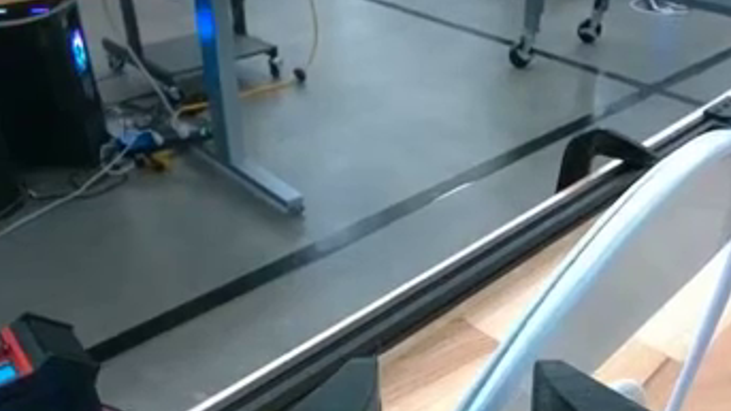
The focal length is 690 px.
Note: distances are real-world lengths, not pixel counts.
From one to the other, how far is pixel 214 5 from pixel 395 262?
3.019 feet

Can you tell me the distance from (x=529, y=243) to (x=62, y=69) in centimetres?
210.5

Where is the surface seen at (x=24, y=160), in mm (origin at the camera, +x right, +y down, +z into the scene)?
(-1112, -142, 2319)

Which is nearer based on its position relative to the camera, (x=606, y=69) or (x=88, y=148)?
(x=88, y=148)

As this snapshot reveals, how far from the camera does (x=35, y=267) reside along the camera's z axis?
6.403 feet

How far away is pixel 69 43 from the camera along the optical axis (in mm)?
2279

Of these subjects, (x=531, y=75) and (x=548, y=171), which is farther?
(x=531, y=75)

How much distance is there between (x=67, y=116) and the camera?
232.3 centimetres

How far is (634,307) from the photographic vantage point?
15.4 centimetres

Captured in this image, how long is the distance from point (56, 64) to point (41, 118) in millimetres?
183

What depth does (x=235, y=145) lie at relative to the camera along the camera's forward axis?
232.3cm

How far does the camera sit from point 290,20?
375.9 cm

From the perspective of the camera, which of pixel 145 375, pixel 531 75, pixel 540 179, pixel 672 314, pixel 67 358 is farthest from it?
pixel 531 75

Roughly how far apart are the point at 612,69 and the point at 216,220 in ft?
6.697

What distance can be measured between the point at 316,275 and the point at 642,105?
173.7 centimetres

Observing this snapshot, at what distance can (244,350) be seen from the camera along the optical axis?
166.3 cm

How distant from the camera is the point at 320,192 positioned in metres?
2.292

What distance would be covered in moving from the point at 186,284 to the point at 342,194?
620 millimetres

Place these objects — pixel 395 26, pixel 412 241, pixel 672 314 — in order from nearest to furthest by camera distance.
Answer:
pixel 672 314, pixel 412 241, pixel 395 26

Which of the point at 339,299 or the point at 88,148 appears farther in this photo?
the point at 88,148

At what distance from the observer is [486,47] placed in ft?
11.366

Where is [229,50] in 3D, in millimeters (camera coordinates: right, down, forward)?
(-416, -473, 2190)

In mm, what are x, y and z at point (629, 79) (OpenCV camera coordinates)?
(1194, -564, 3116)
